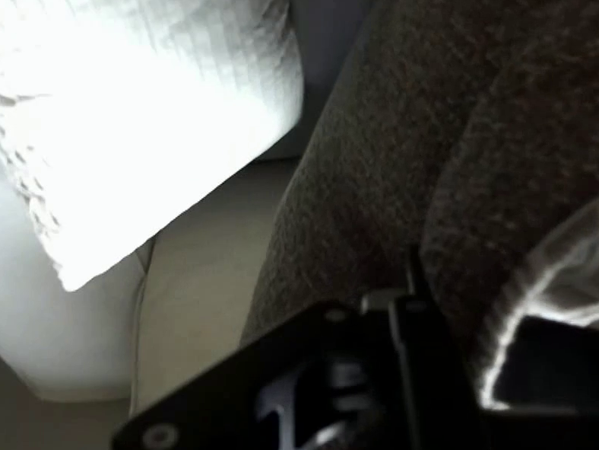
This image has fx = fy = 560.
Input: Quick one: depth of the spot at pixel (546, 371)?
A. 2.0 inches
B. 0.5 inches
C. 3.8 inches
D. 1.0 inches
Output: C
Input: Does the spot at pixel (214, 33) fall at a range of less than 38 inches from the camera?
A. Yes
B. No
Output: A
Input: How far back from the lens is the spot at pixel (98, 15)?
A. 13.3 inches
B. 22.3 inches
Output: A
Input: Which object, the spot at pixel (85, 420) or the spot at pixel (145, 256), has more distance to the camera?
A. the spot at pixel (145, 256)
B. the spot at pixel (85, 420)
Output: B
